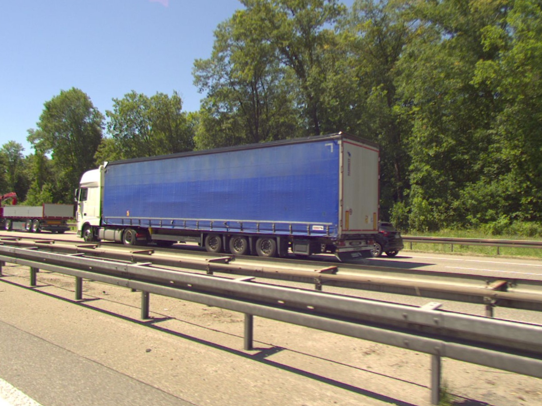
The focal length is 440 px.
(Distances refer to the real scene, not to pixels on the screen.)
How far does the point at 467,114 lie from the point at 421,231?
108 feet

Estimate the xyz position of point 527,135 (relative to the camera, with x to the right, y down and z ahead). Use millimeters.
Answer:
(18843, -4837, 33416)

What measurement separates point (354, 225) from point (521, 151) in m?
25.1

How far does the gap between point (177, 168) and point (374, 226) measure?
9100mm

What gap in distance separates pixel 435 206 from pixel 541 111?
26.7 metres

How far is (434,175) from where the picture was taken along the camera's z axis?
14.1m

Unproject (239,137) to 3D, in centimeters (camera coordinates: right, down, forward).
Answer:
(-396, -790, 5488)

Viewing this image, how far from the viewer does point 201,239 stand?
1732 centimetres

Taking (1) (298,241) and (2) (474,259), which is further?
(2) (474,259)

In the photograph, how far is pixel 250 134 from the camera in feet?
186

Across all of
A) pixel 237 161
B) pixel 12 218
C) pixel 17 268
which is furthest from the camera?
pixel 12 218

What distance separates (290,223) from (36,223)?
100.0 feet

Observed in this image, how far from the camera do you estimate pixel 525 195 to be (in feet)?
107

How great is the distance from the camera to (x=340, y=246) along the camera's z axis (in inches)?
543

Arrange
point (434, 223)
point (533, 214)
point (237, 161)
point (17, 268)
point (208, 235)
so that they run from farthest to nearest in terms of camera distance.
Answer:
point (533, 214), point (208, 235), point (237, 161), point (434, 223), point (17, 268)

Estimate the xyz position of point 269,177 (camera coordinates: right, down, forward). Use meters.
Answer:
(-0.06, -0.85, 15.21)

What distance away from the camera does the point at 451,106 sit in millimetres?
40235

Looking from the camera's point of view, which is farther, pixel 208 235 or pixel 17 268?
pixel 208 235

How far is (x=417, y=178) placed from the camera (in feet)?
42.8

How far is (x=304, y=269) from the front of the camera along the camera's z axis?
12.7 m

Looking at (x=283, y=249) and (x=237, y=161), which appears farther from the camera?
(x=237, y=161)

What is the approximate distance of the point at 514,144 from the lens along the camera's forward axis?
1290 inches

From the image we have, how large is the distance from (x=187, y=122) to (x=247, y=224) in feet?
212
